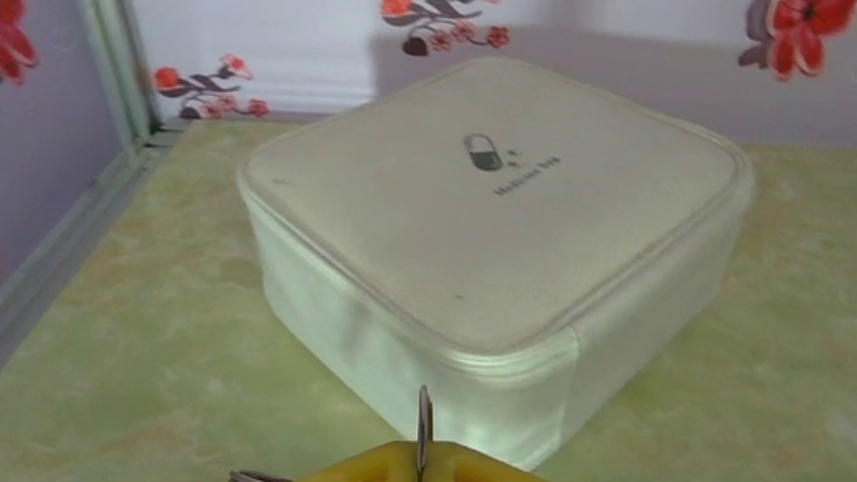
The left/right gap between the gripper fingers and the white square box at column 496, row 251 measures 3.6 centimetres to the right.
The approach-axis offset between the TCP and the white square box is 20.6 centimetres.
